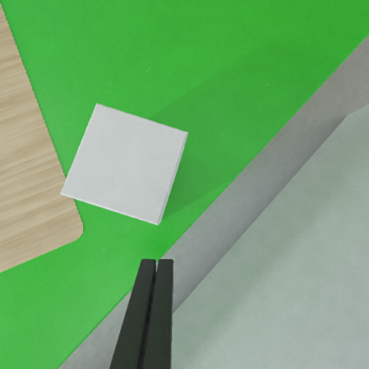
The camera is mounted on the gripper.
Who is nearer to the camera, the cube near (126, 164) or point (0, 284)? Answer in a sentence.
It looks like the cube near (126, 164) is nearer.
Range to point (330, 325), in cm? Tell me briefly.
31.9 centimetres, roughly.
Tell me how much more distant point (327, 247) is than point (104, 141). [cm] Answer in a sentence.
It's 32.3 centimetres deeper.
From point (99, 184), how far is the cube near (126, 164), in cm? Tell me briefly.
Straight line: 2.0 centimetres.
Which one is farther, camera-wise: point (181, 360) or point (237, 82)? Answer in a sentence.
Point (181, 360) is further.
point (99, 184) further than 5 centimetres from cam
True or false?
true
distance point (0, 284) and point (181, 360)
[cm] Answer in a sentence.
They're about 54.6 centimetres apart.
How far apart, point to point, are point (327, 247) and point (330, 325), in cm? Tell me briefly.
About 16.8 centimetres, straight-line.
